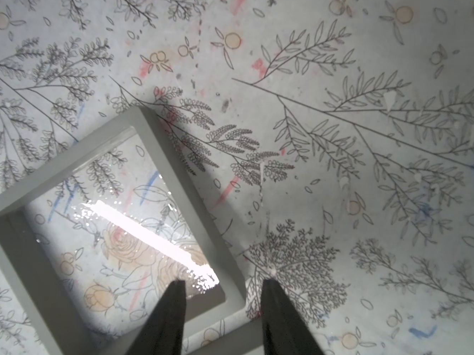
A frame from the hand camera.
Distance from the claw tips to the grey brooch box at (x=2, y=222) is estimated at 13 cm.
